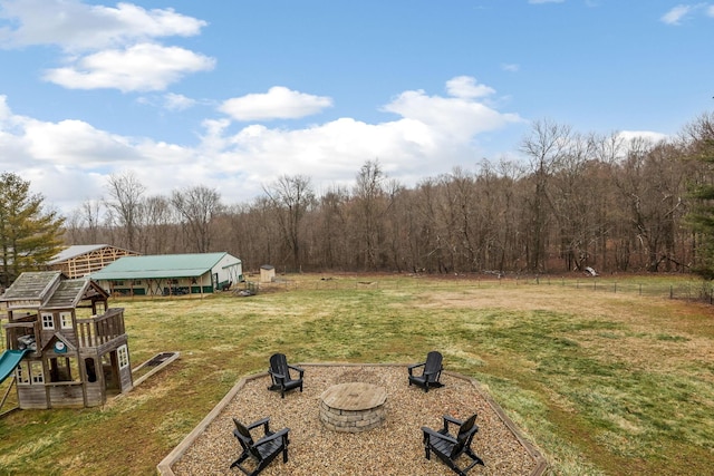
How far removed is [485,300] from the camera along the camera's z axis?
77.4ft

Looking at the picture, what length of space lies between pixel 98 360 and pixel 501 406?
33.4 ft

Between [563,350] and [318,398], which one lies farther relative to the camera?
[563,350]

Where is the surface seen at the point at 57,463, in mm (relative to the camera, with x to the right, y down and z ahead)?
(-5852, 4403, 7348)

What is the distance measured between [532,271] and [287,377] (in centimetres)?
3574

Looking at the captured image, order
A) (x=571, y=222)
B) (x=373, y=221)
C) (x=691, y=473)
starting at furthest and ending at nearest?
(x=373, y=221) → (x=571, y=222) → (x=691, y=473)

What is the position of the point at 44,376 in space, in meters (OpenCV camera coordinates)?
(-8.12, 3.59, 9.76)

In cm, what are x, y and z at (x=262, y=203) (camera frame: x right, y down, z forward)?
(-1397, -513, 5575)

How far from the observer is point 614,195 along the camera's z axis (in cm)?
3700

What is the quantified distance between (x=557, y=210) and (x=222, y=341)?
1425 inches

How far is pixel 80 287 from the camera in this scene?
33.5 ft

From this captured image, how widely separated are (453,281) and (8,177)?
3643 centimetres

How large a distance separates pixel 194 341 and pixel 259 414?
27.3 ft

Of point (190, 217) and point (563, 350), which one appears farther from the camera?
point (190, 217)

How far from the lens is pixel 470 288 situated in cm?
2991

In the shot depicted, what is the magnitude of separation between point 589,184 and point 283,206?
3711cm

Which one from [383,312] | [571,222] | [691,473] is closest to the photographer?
[691,473]

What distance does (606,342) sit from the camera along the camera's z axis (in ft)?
46.6

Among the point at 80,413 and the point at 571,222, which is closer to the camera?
the point at 80,413

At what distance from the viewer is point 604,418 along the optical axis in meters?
8.56

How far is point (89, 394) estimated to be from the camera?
9.83m

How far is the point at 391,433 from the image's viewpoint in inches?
301

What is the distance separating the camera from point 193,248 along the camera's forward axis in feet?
185
